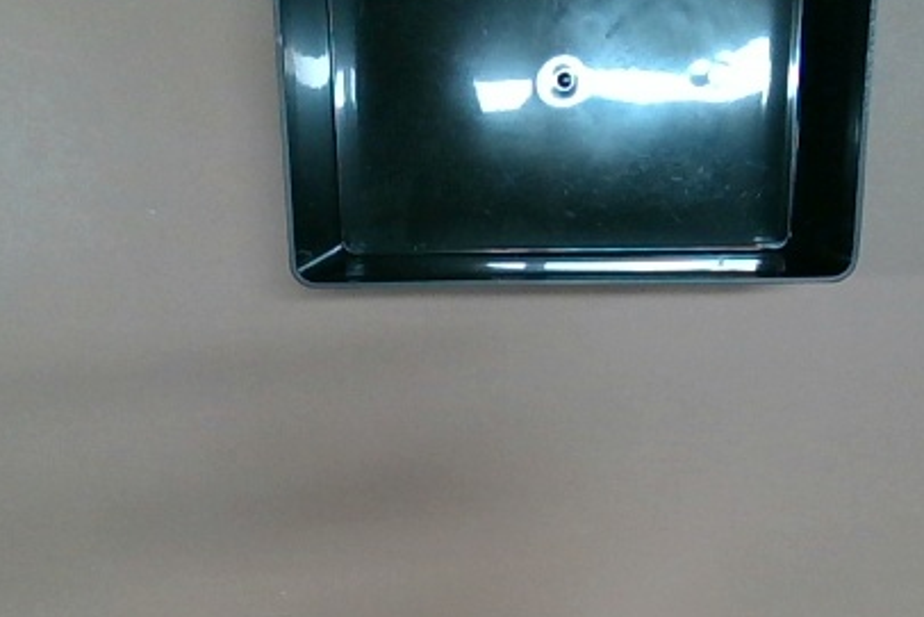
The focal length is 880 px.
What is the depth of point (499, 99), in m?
0.575
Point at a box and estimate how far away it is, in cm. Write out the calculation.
Position in the image: (834, 85)
Opposite edges: (281, 71), (865, 71)
Apparent size = 865 - 281 = 584 px
Real size ≈ 33.8 cm
Distance = focal length · real size / apparent size = 880 · 33.8 / 584 = 50.9 cm
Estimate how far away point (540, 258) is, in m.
0.595
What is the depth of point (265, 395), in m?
0.632
